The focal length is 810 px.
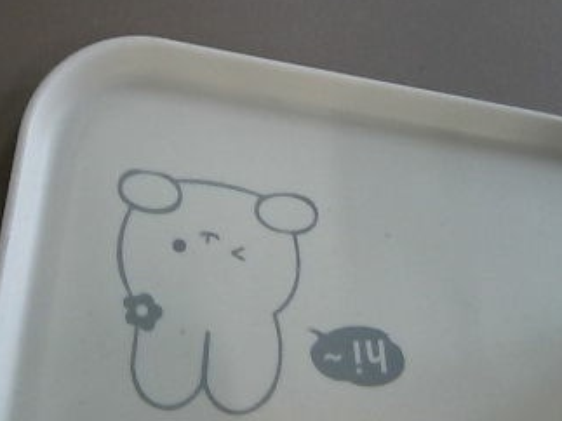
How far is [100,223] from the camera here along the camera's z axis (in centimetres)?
22.4

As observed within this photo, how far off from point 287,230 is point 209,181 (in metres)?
0.027

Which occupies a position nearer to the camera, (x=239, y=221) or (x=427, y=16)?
(x=239, y=221)

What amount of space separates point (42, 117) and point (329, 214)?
0.294 feet

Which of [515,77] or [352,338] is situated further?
[515,77]

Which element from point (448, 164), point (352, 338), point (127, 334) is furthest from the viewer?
point (448, 164)

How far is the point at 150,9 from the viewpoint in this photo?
246 millimetres

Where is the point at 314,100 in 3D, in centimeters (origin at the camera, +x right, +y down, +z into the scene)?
(1.0, -3.4, 25.1)

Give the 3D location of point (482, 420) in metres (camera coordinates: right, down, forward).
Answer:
(0.058, 0.061, 0.248)

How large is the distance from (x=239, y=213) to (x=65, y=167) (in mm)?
52

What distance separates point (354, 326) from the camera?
24.2 centimetres

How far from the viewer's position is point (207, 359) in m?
0.226

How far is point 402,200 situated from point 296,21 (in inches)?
2.64

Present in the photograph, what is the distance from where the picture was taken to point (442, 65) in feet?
0.903

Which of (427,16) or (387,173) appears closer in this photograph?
(387,173)

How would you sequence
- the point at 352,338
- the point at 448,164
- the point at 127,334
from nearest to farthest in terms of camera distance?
the point at 127,334 → the point at 352,338 → the point at 448,164

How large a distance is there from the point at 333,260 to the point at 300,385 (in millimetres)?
37

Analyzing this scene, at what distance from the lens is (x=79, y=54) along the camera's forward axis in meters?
0.221

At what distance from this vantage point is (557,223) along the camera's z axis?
27.2cm

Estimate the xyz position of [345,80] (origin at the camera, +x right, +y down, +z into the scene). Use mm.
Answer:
(20, -40, 248)

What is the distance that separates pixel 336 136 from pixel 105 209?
0.076 metres

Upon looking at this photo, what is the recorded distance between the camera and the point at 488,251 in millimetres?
262

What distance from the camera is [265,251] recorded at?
0.238m
